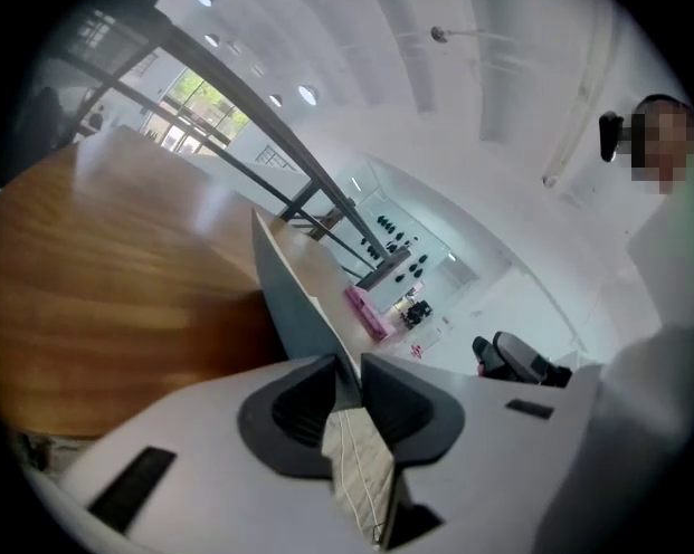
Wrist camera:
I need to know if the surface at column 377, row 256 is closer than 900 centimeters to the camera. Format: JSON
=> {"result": true}
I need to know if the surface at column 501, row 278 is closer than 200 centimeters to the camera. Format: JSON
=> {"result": false}
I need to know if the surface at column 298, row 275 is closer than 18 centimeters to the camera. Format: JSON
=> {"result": false}
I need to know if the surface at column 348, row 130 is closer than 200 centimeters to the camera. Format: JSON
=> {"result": false}
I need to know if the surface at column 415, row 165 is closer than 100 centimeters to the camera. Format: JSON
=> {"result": false}
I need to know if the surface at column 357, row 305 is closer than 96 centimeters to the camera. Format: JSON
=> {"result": true}
